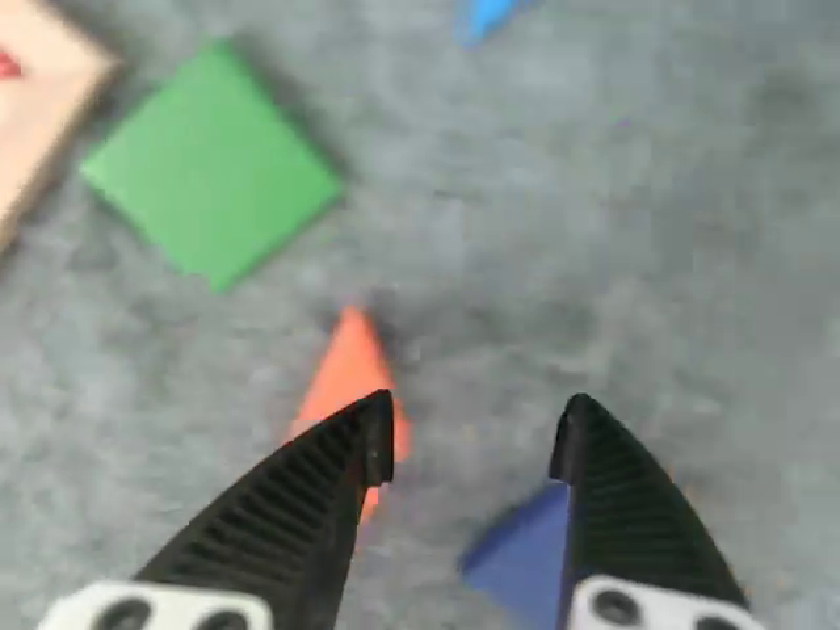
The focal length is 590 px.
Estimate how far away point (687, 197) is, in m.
0.135
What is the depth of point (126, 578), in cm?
15.5
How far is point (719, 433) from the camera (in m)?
0.155
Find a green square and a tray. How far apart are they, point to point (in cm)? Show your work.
Green square: pixel (210, 166), depth ≈ 11.5 cm
Tray: pixel (41, 78), depth ≈ 11.0 cm
Gap in the image plane ≈ 3.4 cm
Depth gap = 11.5 - 11.0 = 0.5 cm
Total distance = √(gap in the image plane² + depth gap²) = √(3.4² + 0.5²) = 3.4 cm
